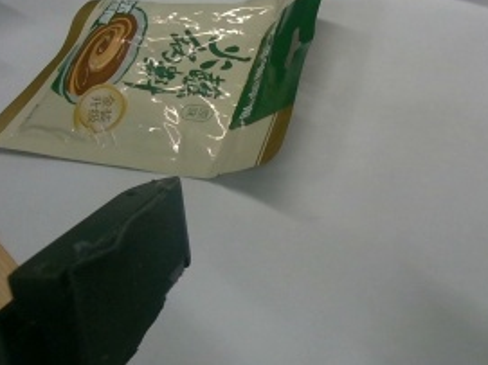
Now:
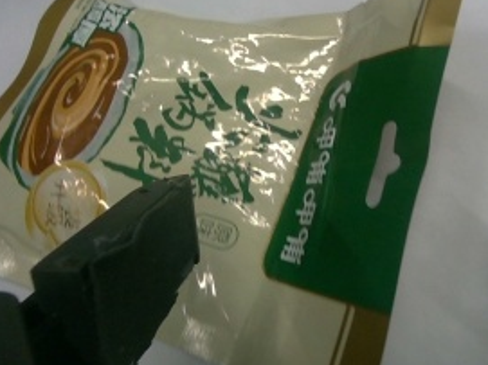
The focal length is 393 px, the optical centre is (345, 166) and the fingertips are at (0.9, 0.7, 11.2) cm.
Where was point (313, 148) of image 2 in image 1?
[258, 61]
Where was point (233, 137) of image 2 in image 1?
[207, 64]
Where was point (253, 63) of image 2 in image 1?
[218, 24]
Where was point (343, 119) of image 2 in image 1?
[274, 39]
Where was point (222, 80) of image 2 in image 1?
[199, 34]
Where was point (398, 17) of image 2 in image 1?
out of view
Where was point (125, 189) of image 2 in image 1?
[139, 97]
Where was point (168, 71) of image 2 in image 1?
[164, 31]
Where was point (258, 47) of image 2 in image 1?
[221, 15]
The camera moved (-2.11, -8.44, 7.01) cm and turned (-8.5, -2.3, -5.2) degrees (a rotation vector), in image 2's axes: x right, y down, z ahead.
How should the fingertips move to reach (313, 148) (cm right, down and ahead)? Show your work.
Same point in image 1: (258, 61)
Lens distortion: small
Without the rotation = (258, 61) rotated by (8.5, 2.3, 5.2) degrees = (283, -11)
Disparity in y = -11 − 148 = -159 px
Pixels from centre = -11 − 166 = -177 px
Depth = (focal length × move down − pixels from centre × move ahead) ÷ disparity = (393 × (-8.44) − (-177) × 7.01) ÷ (-159) = (-3316.92 − (-1240.77)) ÷ (-159) = -2076.15 ÷ (-159) = 13.1 cm
Right of the camera = (x − centre x) × depth ÷ focal length = (313 − 345) × 13.1 ÷ 393 = -1.1 cm
Down from the camera = (y − centre y) × depth ÷ focal length = (148 − 166) × 13.1 ÷ 393 = -0.6 cm
Offset = (right, down, depth) − fingertips = (-1.1, -0.6, 13.1) − (0.9, 0.7, 11.2) = (-2.0, -1.3, 1.9) cm
Would closing now pinch that exact spot? no
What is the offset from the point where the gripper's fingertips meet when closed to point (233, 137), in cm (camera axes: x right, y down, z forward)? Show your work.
Same point in image 1: (207, 64)
Lens distortion: small
Without the rotation = (207, 64) rotated by (8.5, 2.3, 5.2) degrees = (230, -12)
Disparity in y = -12 − 137 = -149 px
Pixels from centre = -12 − 166 = -178 px
Depth = (focal length × move down − pixels from centre × move ahead) ÷ disparity = (393 × (-8.44) − (-178) × 7.01) ÷ (-149) = (-3316.92 − (-1247.78)) ÷ (-149) = -2069.14 ÷ (-149) = 13.9 cm
Right of the camera = (x − centre x) × depth ÷ focal length = (233 − 345) × 13.9 ÷ 393 = -4.0 cm
Down from the camera = (y − centre y) × depth ÷ focal length = (137 − 166) × 13.9 ÷ 393 = -1.0 cm
Offset = (right, down, depth) − fingertips = (-4.0, -1.0, 13.9) − (0.9, 0.7, 11.2) = (-4.9, -1.7, 2.7) cm
Would closing now pinch that exact spot? no
